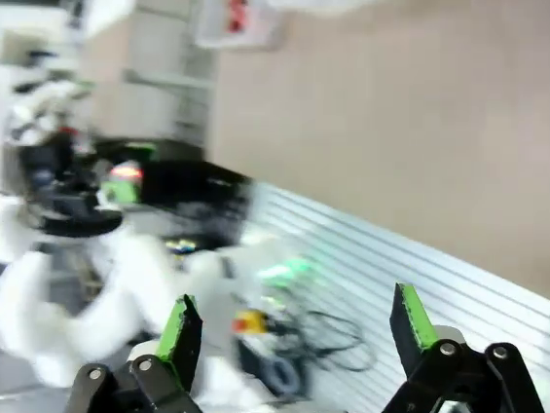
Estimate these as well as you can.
<question>camera to the point at [393, 218] distance pls
A rough figure will do. Answer in a sentence.</question>
<answer>It's about 53 centimetres away.</answer>
<question>Estimate the camera's range to the point at [277, 354]. A rough figure will do. Tell me briefly.</question>
<answer>Around 94 centimetres.</answer>
<question>Ranking the point at [322, 361] and the point at [168, 195] by distance from the camera, which comes out farther? Answer in a sentence.</question>
<answer>The point at [168, 195] is more distant.</answer>
<question>Not the pixel distance, the real one: how far is the point at [250, 138] from the point at [277, 354]? A rough figure will do. Tell me briefly.</question>
<answer>Estimated: 59 centimetres.</answer>
<question>The point at [250, 138] — depth? A rough figure will do. Answer in a sentence.</question>
<answer>I'd say 80 centimetres.</answer>
<question>Distance from the point at [322, 361] to the point at [393, 218]? A rough figure will do. Tell me briefly.</question>
<answer>Roughly 51 centimetres.</answer>
<question>Say which is nearer to the lens: the point at [71, 3] or the point at [348, 348]. Answer in a sentence.</question>
<answer>The point at [348, 348] is in front.</answer>
